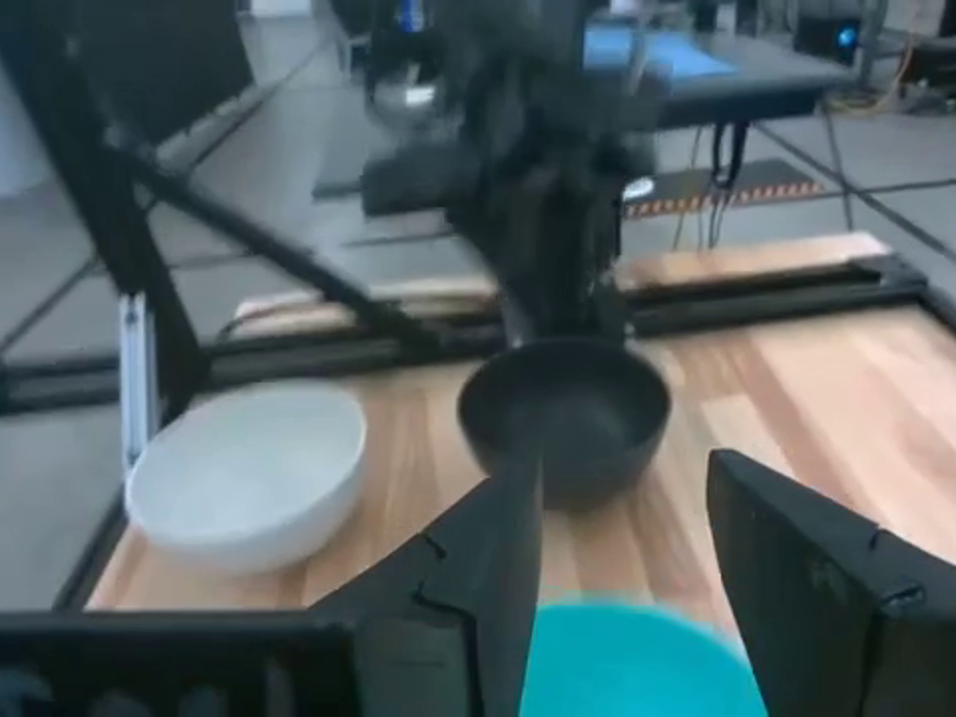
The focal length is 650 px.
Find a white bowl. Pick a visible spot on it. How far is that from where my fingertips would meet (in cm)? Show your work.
Where the fingertips would meet: at (626, 473), depth ≈ 10.9 cm
White bowl: at (239, 490), depth ≈ 47.9 cm
Forward = object depth − fingertip depth = 47.9 − 10.9 = 37.0 cm
Right of the fingertips ≈ -25.1 cm
Down from the fingertips ≈ 7.7 cm
Straight-line distance = √(forward² + right² + down²) = √(37.0² + (-25.1)² + 7.7²) = 45.4 cm
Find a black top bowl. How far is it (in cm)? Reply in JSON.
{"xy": [564, 401], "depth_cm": 52.0}
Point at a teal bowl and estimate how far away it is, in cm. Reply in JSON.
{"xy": [626, 660], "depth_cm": 27.1}
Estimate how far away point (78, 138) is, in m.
0.467
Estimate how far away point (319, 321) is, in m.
0.667
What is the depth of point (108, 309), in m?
2.477
